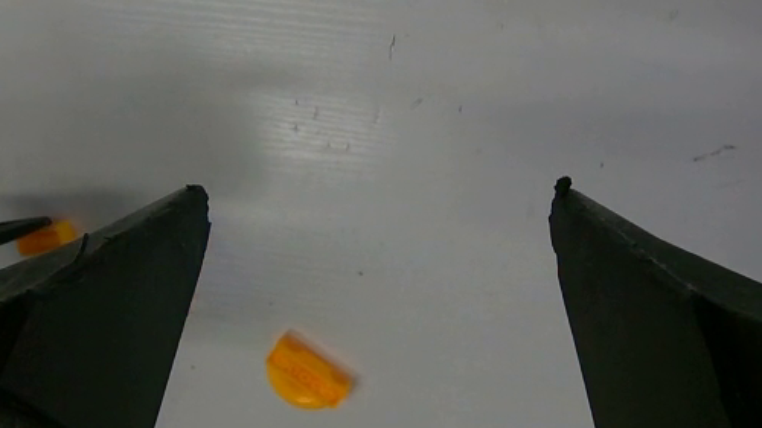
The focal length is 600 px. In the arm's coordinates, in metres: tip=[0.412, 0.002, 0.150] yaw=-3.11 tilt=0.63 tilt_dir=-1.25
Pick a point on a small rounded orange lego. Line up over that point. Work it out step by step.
Small rounded orange lego: at (305, 378)
Going straight down, the gripper lands at: (450, 88)
Error right in the image: about -0.078 m
Error up in the image: about -0.167 m
Image right, in the arm's axes = (cos(yaw), sin(yaw)) = (cos(-3.11), sin(-3.11)) = (-1.000, -0.032)
Image up, in the arm's axes = (-sin(yaw), cos(yaw)) = (0.032, -1.000)
Move = error right * image right + error up * image up = -0.078 * (-1.000, -0.032) + (-0.167) * (0.032, -1.000) = (0.073, 0.169) m
Target = tip + move = (0.412, 0.002) + (0.073, 0.169) = (0.485, 0.171) m
Distance to move = sqrt(0.073^2 + 0.169^2) = 0.184 m
Lined up already (within 0.02 m)? 0.184 >= 0.02, so no
